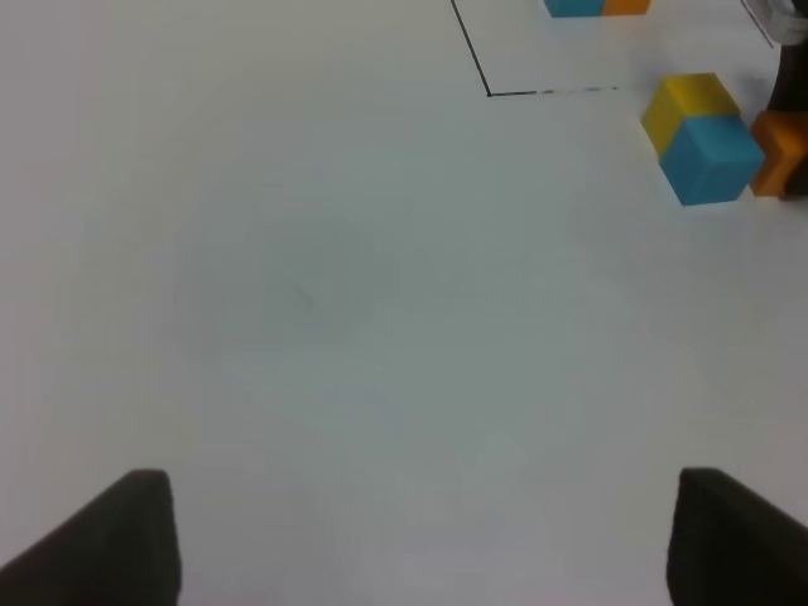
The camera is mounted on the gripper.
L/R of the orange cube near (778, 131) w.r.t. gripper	Right.
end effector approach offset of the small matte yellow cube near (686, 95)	400 mm.
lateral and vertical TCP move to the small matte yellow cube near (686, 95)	Right 173 mm, then up 8 mm.
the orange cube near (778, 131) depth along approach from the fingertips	375 mm.
